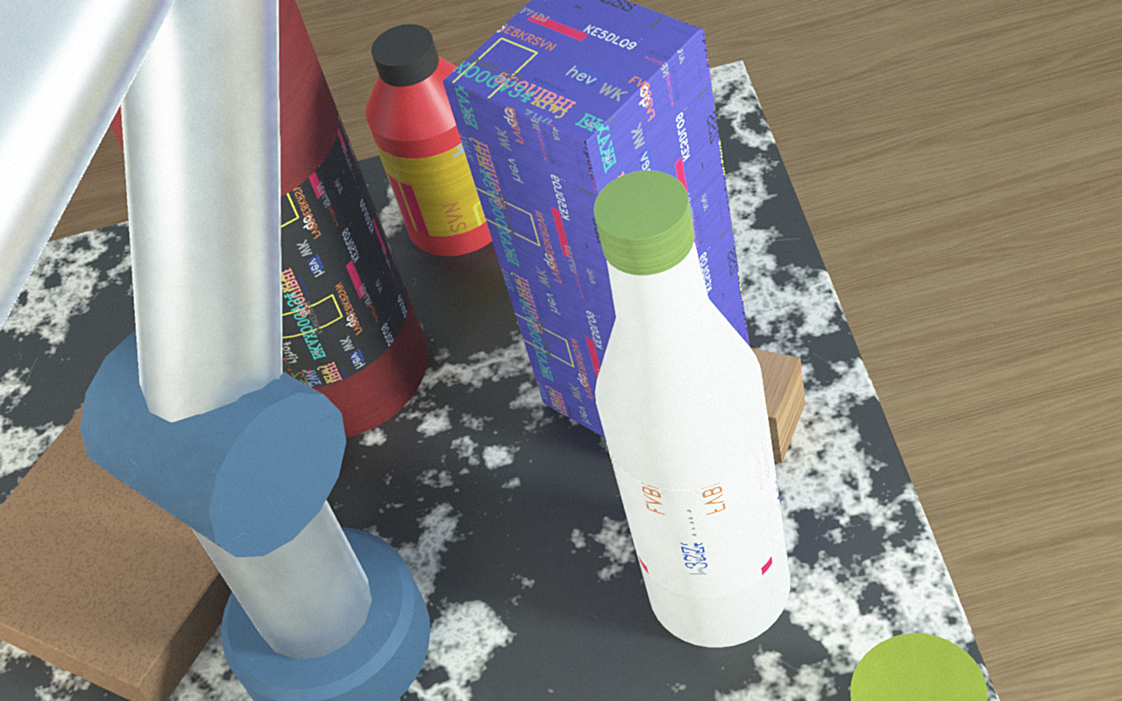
Of the bottle at column 686, row 426 and point column 732, row 190, the one with the larger depth is point column 732, row 190.
The range from the camera to the box at column 563, row 144 is 57.9 centimetres.
The real-world distance between point column 732, row 190 and point column 951, row 280 is approximately 81.8 centimetres.
Between point column 468, row 86 and point column 951, row 280, the greater distance from the camera belongs to point column 951, row 280.
Point column 1033, row 547 appears at a camera distance of 138.3 centimetres.
The camera sees point column 994, row 611 at a depth of 135.2 centimetres.
The extra depth of point column 802, row 138 over point column 591, row 547 is 104.8 centimetres.
